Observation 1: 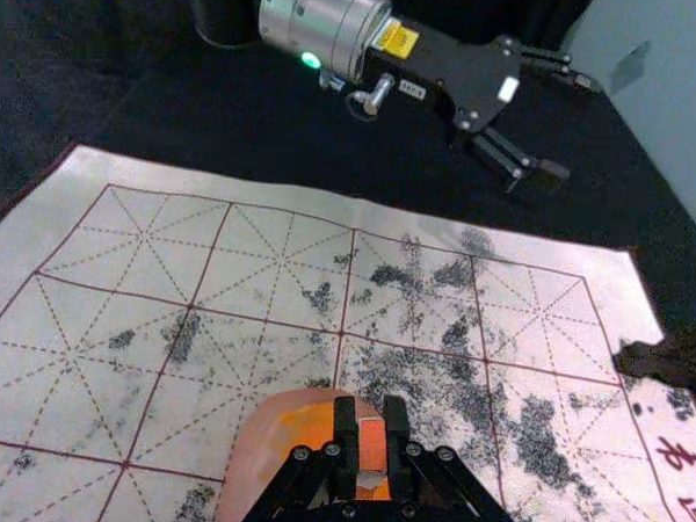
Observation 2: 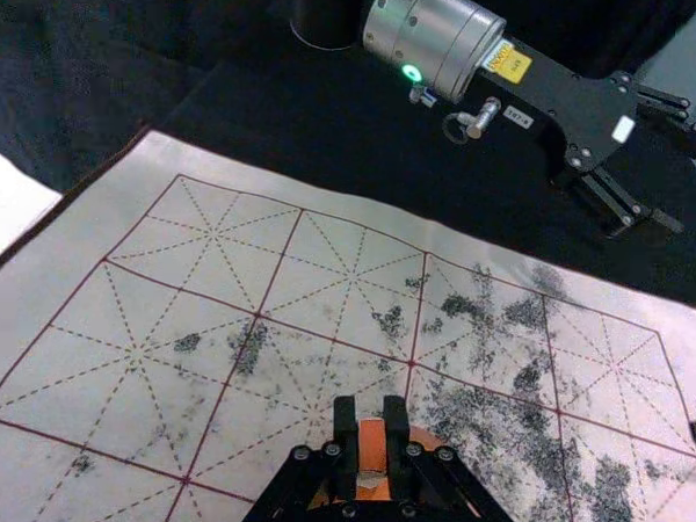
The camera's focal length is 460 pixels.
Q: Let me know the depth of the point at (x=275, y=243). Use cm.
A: It's about 31.9 cm away.
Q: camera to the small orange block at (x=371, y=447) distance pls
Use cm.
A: I'd estimate 15.2 cm.
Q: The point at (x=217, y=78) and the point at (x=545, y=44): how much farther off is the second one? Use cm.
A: Depth difference is 32.6 cm.
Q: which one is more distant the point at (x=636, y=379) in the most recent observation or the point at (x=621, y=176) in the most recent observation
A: The farther one is the point at (x=621, y=176) in the most recent observation.
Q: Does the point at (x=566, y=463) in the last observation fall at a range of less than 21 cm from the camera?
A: no
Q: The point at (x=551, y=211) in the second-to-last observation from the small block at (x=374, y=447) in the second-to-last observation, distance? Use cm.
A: About 35.4 cm.
